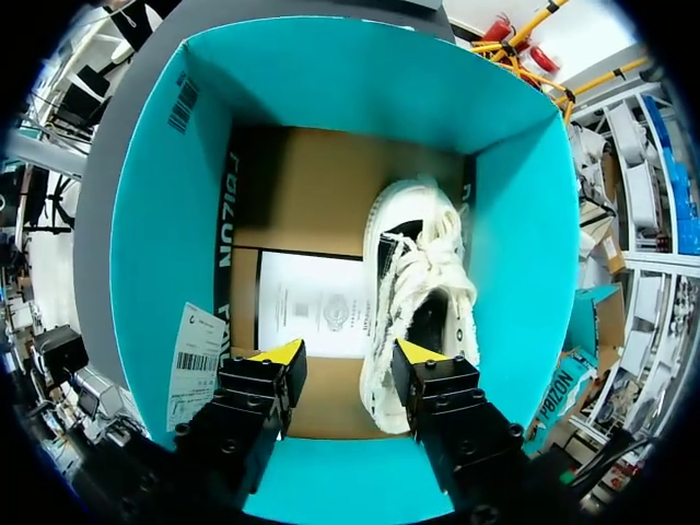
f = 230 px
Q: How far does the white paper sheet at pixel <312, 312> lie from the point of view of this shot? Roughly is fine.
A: 9 inches
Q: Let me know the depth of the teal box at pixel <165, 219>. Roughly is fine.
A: 4 inches
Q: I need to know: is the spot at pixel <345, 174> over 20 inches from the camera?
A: No
